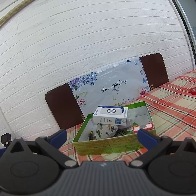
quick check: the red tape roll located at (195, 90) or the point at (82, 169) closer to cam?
point at (82, 169)

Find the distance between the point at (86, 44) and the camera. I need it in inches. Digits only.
24.4

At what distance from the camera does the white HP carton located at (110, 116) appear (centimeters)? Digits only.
36.3

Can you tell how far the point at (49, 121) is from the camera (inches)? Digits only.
25.8

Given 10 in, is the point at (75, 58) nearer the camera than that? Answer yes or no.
No.

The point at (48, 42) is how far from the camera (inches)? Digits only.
22.5

